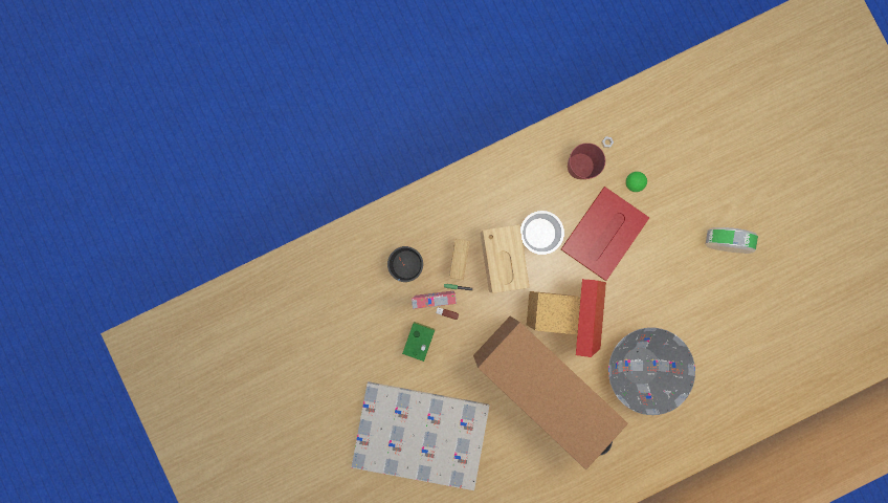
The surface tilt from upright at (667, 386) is 38°.
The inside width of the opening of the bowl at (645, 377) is 156 millimeters.
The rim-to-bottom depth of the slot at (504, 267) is 14 millimeters.
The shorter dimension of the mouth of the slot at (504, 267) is 28 millimeters.
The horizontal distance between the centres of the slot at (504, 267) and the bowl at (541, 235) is 102 millimeters.
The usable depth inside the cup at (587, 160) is 53 millimeters.
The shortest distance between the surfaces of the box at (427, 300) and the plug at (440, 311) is 10 millimeters.
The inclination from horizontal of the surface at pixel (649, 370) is 0°.
